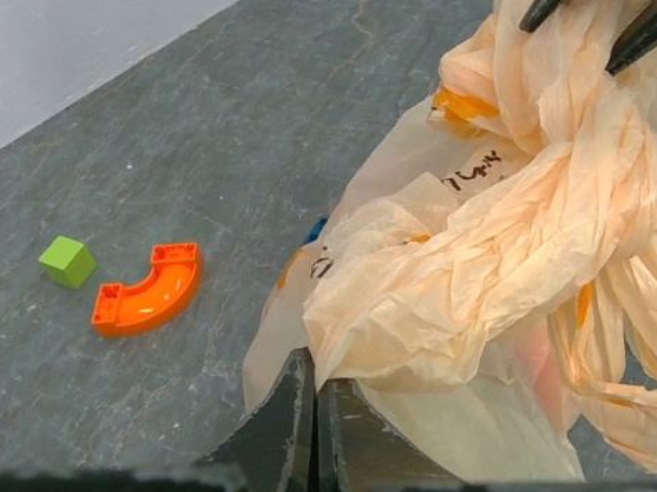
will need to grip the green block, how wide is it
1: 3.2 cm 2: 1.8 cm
1
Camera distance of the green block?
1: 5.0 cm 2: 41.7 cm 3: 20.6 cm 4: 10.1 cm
2
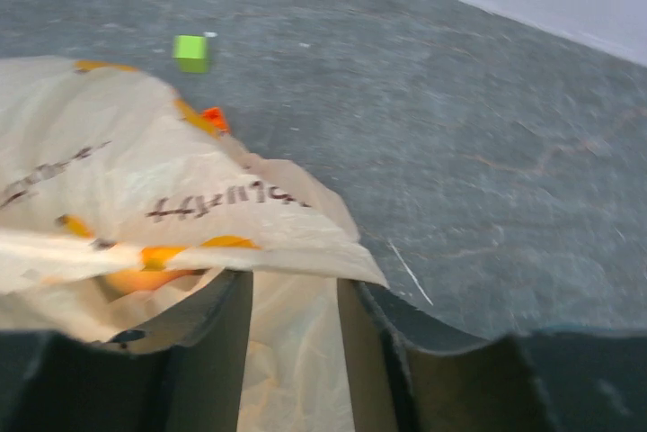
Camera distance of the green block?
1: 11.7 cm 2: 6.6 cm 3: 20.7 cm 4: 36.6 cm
4
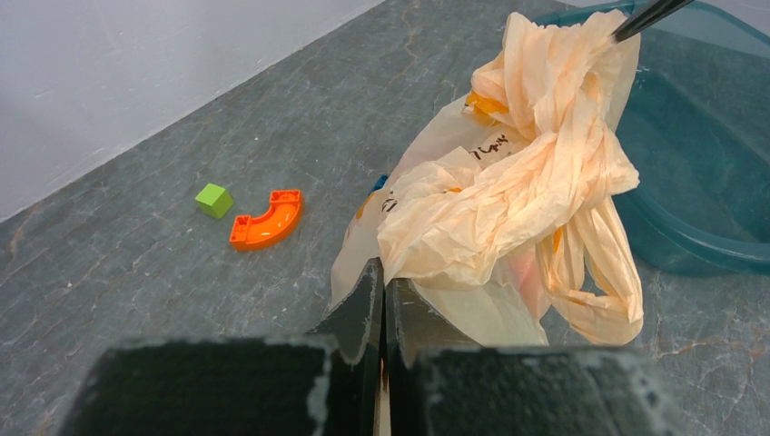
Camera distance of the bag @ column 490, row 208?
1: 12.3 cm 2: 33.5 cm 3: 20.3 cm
1
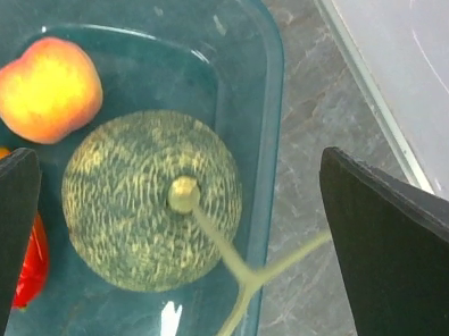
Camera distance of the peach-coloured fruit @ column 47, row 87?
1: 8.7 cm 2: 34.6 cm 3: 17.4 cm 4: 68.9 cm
2
